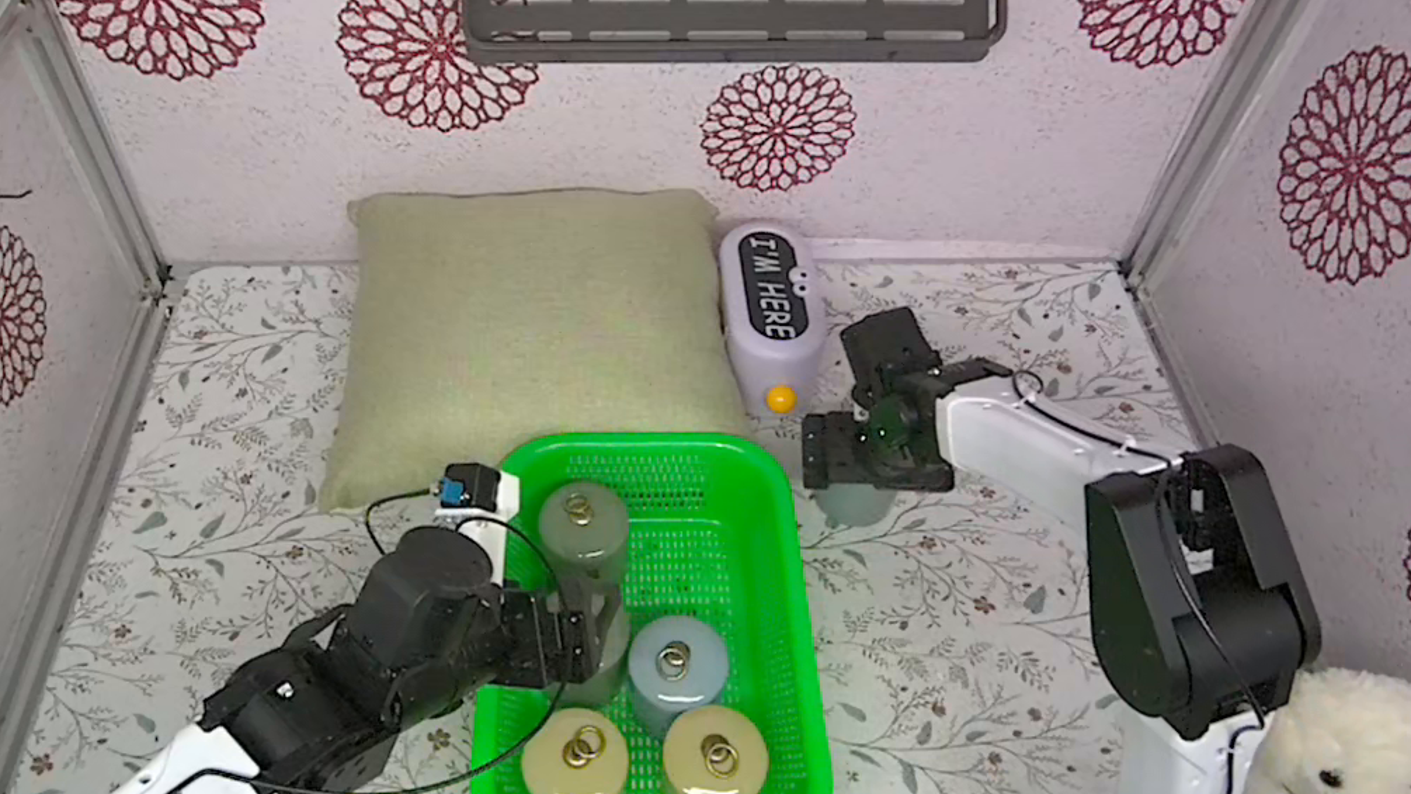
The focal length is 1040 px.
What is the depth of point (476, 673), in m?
0.65
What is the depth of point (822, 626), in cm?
95.4
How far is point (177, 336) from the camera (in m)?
1.18
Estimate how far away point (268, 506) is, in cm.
103.5
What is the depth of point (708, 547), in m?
1.01
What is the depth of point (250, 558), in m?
0.99
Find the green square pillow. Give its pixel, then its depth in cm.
(581, 314), 101.9 cm
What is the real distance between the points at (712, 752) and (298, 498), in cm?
49.4
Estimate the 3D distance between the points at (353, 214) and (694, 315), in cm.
43.5
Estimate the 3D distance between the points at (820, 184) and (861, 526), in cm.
41.3
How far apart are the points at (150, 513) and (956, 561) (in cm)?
78.5
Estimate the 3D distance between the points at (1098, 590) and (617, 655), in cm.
39.6
